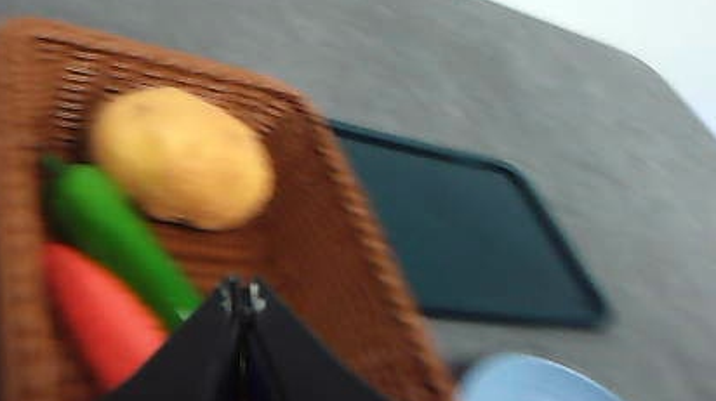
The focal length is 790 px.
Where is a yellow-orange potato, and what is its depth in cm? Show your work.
Pixel: (181, 158)
Edges: (101, 104), (260, 213)
Size in the image = √((260 − 101)² + (213 − 104)²) = 193 px
True size ≈ 9.4 cm
Distance = focal length × true size / size in the image = 790 × 9.4 / 193 = 38.5 cm
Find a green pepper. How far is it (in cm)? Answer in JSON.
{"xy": [119, 231], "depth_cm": 34.3}
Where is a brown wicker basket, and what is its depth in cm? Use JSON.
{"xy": [13, 249], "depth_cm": 27.8}
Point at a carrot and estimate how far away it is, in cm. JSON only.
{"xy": [101, 316], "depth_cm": 31.3}
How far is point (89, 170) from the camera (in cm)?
35.8
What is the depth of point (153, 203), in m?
0.38
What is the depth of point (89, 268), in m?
0.33
